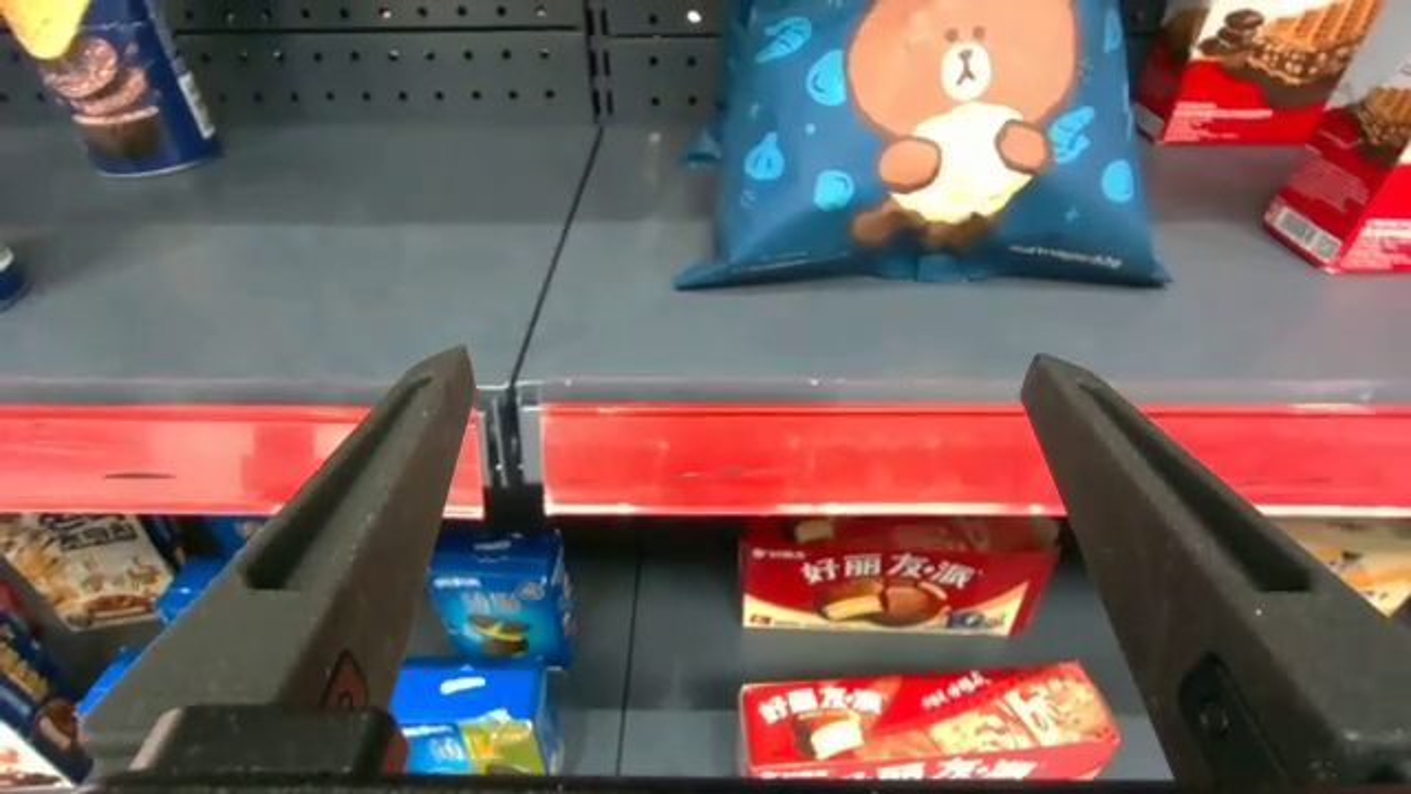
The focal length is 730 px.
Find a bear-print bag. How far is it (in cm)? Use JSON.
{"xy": [929, 146], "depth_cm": 29.3}
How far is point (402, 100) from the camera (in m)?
0.494
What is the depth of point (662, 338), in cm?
29.2
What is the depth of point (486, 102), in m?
0.496
